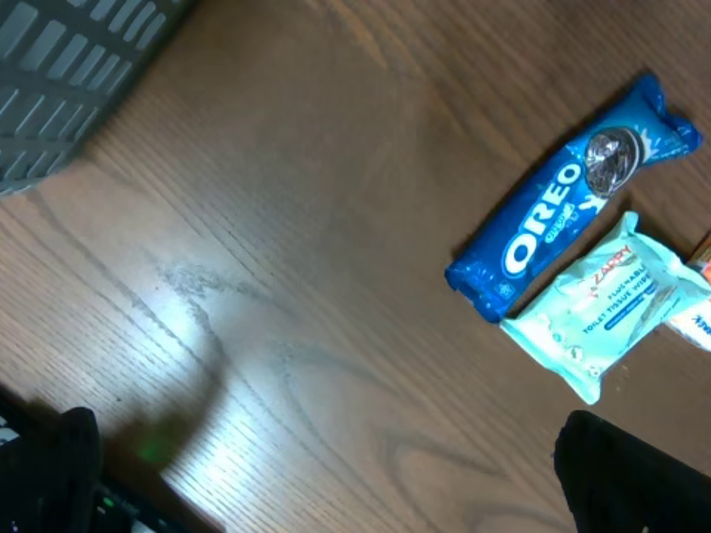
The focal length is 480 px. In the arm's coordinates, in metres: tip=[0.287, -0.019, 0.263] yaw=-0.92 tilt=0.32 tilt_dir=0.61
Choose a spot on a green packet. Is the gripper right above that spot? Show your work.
Green packet: at (628, 286)
Spot straight below the gripper: (319, 263)
Offset right in the picture: about 0.209 m
Offset up in the picture: about -0.008 m
Picture right, in the arm's axes = (cos(yaw), sin(yaw)) = (cos(-0.92), sin(-0.92)) = (0.606, -0.796)
Picture up, in the arm's axes = (-sin(yaw), cos(yaw)) = (0.796, 0.606)
Move = offset right * picture right + offset up * picture up = 0.209 * (0.606, -0.796) + (-0.008) * (0.796, 0.606) = (0.120, -0.171) m
Goal = tip + move = (0.287, -0.019) + (0.120, -0.171) = (0.407, -0.190) m
Distance to move = sqrt(0.120^2 + (-0.171)^2) = 0.209 m
Lined up (within 0.02 m)? 0.209 >= 0.02, so no
